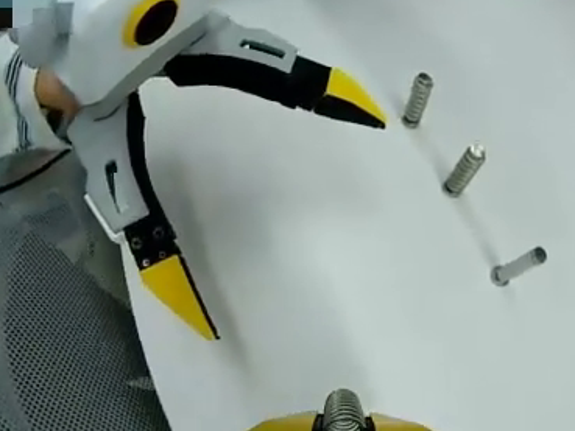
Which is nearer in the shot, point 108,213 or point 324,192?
point 108,213

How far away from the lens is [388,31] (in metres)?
0.341

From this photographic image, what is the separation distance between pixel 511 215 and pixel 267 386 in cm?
23.7

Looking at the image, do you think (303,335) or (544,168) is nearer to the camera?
(303,335)

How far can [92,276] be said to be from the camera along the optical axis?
0.260 metres

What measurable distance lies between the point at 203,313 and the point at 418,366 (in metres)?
0.148

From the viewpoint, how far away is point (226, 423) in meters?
0.195

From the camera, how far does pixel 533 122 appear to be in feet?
0.883

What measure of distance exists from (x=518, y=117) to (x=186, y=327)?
0.367m

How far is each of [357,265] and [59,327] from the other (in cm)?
24.2

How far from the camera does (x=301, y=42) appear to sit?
0.343m

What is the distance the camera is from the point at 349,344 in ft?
0.680

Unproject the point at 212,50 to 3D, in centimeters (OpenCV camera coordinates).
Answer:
(-4.4, -9.4, 16.6)

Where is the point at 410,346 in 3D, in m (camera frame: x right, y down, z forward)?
(0.083, 0.088, 0.201)

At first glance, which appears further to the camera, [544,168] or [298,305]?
[544,168]

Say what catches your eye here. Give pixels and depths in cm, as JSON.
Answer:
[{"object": "loose spring", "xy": [342, 420], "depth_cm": 10.4}]

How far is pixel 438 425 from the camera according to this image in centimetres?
17.4

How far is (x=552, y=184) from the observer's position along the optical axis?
23.7 centimetres
